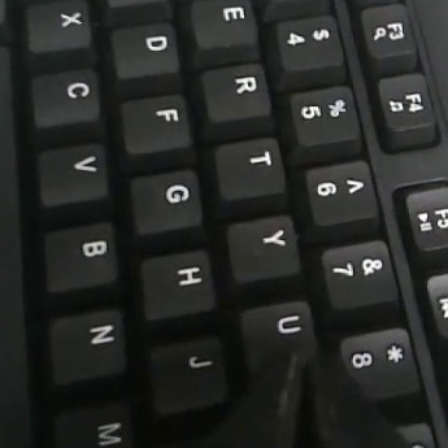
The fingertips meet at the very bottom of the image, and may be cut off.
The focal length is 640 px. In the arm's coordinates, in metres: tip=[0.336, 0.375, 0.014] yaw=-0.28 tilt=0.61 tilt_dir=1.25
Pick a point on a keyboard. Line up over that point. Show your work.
Keyboard: pixel (212, 170)
Spot straight below the gripper: (302, 431)
Offset right in the picture: about -0.020 m
Offset up in the picture: about 0.056 m
Picture right, in the arm's axes = (cos(yaw), sin(yaw)) = (cos(-0.28), sin(-0.28)) = (0.961, -0.276)
Picture up, in the arm's axes = (-sin(yaw), cos(yaw)) = (0.276, 0.961)
Move = offset right * picture right + offset up * picture up = -0.020 * (0.961, -0.276) + 0.056 * (0.276, 0.961) = (-0.004, 0.059) m
New position = tip + move = (0.336, 0.375) + (-0.004, 0.059) = (0.332, 0.434) m
Length of the move = sqrt((-0.004)^2 + 0.059^2) = 0.059 m
Lined up before moving (within 0.02 m)? 0.059 >= 0.02, so no
